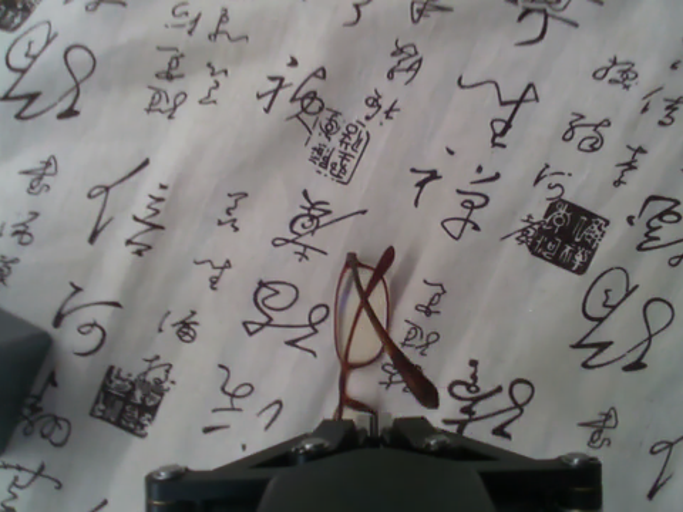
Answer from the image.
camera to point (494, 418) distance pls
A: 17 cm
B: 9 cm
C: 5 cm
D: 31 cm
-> D: 31 cm
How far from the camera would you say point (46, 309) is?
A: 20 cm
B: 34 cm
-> B: 34 cm
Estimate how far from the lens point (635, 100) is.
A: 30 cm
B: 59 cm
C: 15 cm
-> A: 30 cm
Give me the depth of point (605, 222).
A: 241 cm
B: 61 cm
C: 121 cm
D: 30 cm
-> D: 30 cm
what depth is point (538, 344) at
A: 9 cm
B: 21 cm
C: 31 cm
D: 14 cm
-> C: 31 cm
